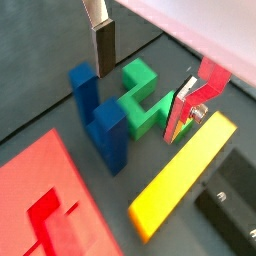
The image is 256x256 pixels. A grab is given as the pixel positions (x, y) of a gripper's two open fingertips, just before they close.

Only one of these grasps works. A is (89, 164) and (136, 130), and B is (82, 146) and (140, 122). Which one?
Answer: B

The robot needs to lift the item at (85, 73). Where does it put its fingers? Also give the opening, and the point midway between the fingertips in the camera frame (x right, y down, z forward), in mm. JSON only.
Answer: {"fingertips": [[72, 118], [111, 90]], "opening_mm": 68, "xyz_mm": [-48, -28, 235]}

